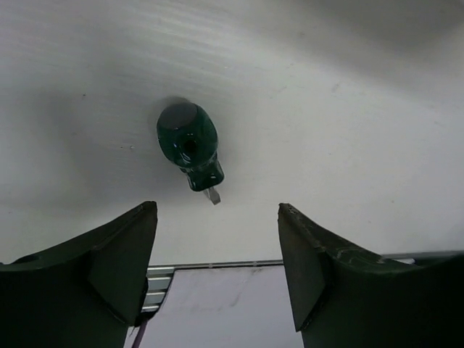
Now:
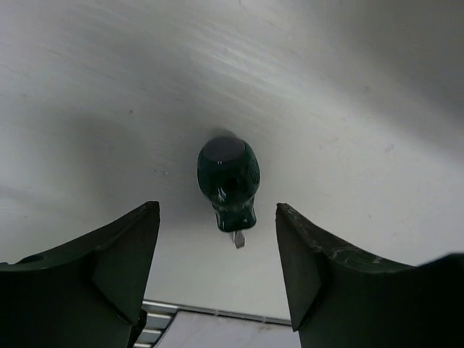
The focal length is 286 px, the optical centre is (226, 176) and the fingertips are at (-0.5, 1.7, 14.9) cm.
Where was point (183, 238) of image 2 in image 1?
[162, 204]
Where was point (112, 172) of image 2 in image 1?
[81, 156]
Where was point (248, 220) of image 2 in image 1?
[216, 176]
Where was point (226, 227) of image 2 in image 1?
[197, 186]
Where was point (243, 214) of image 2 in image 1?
[210, 171]
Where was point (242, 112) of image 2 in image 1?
[189, 77]
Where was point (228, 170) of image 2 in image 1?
[185, 134]
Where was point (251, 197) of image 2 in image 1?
[213, 154]
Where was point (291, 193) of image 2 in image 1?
[252, 146]
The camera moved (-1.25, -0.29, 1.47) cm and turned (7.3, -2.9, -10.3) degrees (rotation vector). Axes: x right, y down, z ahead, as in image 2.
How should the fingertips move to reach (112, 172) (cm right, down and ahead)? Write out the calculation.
Match in image 1: (81, 156)
Lens distortion: small
Without the rotation = (81, 156) rotated by (-7.3, 2.9, 10.3) degrees = (102, 169)
Shift in x = 102 - 112 = -10 px
Pixels from centre = 102 - 226 = -124 px
Depth = (focal length · move right - pixels from centre · move ahead) / shift = (286 · (-1.25) - (-124) · 1.47) / (-10) = (-357.5 - (-182.28)) / (-10) = -175.22 / (-10) = 17.5 cm
Right of the camera = (x - centre x) · depth / focal length = (112 - 226) · 17.5 / 286 = -7.0 cm
Down from the camera = (y - centre y) · depth / focal length = (172 - 176) · 17.5 / 286 = -0.2 cm
Offset = (right, down, depth) - fingertips = (-7.0, -0.2, 17.5) - (-0.5, 1.7, 14.9) = (-6.5, -1.9, 2.6) cm
Between the fingers? no
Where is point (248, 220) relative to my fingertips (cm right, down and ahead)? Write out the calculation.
Match in image 1: (216, 176)
Lens distortion: small
Without the rotation = (216, 176) rotated by (-7.3, 2.9, 10.3) degrees = (227, 212)
Shift in x = 227 - 248 = -21 px
Pixels from centre = 227 - 226 = 1 px
Depth = (focal length · move right - pixels from centre · move ahead) / shift = (286 · (-1.25) - 1 · 1.47) / (-21) = (-357.5 - 1.47) / (-21) = -358.97 / (-21) = 17.1 cm
Right of the camera = (x - centre x) · depth / focal length = (248 - 226) · 17.1 / 286 = 1.3 cm
Down from the camera = (y - centre y) · depth / focal length = (220 - 176) · 17.1 / 286 = 2.6 cm
Offset = (right, down, depth) - fingertips = (1.3, 2.6, 17.1) - (-0.5, 1.7, 14.9) = (1.8, 0.9, 2.2) cm
Between the fingers? no
